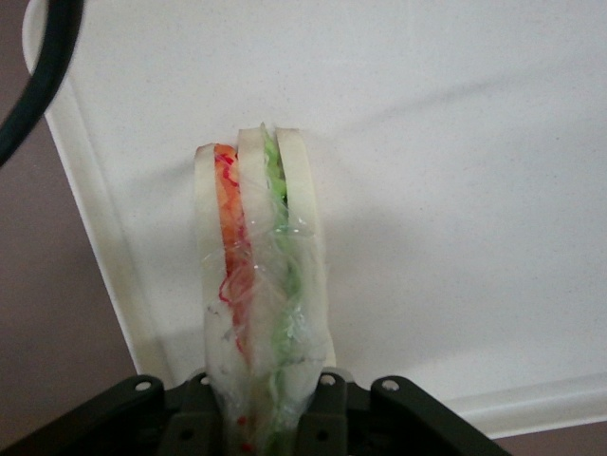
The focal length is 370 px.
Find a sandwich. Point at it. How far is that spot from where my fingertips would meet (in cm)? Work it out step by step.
Where the fingertips would meet: pixel (278, 351), depth: about 16.3 cm
Sandwich: pixel (256, 285), depth: about 12.2 cm
Ahead = object depth - fingertip depth = 12.2 - 16.3 = -4.1 cm
Right of the fingertips: about -0.4 cm
Down from the fingertips: about -3.5 cm
Distance = sqrt(ahead^2 + right^2 + down^2) = sqrt((-4.1)^2 + (-0.4)^2 + (-3.5)^2) = 5.4 cm
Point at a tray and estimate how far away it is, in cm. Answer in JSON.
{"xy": [455, 190], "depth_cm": 18.0}
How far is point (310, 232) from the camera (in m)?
0.137
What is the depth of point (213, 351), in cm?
11.5
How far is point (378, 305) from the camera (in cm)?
19.4
